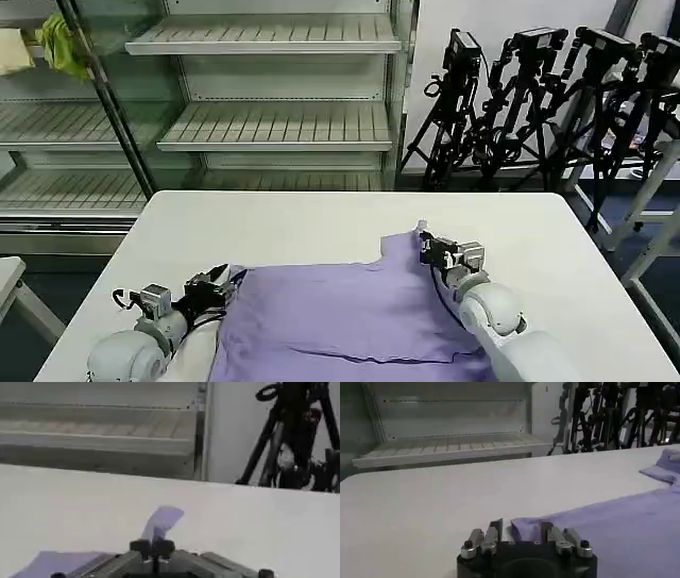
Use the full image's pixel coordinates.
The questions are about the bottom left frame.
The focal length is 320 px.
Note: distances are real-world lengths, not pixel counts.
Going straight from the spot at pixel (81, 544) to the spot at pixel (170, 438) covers 58.4 centimeters.
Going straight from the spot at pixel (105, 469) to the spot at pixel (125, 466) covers 8.6 centimeters.
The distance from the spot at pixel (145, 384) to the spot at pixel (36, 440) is 44.5 centimeters.
